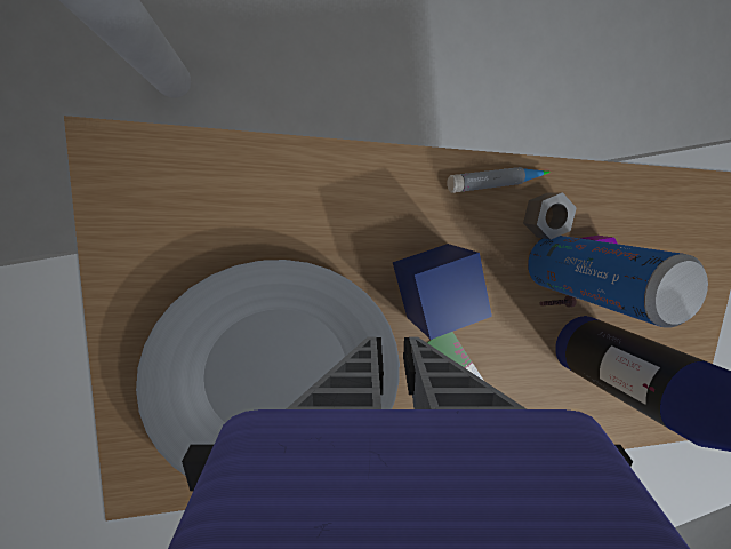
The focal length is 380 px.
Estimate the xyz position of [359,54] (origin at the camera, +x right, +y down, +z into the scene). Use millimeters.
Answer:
(-17, -608, 1050)

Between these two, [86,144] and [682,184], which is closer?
[86,144]

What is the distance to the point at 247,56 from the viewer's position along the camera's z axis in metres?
0.987

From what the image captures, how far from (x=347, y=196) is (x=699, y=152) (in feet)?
1.269

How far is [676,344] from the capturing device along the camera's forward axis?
45.6cm

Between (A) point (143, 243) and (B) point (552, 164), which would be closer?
(A) point (143, 243)

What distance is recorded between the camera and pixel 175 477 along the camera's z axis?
343mm

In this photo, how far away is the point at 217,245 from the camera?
12.24 inches

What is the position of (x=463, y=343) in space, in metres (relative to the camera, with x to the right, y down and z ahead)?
(0.099, 0.070, 0.385)

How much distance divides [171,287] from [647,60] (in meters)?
1.620

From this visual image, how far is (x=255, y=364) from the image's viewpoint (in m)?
0.335

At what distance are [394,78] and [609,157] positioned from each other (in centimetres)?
80.1

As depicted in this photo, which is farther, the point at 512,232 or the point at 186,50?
the point at 186,50

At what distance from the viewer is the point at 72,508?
0.328 metres

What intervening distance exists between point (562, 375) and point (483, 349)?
0.109 metres

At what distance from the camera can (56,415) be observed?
30.9 centimetres

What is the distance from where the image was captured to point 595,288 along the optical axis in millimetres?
300
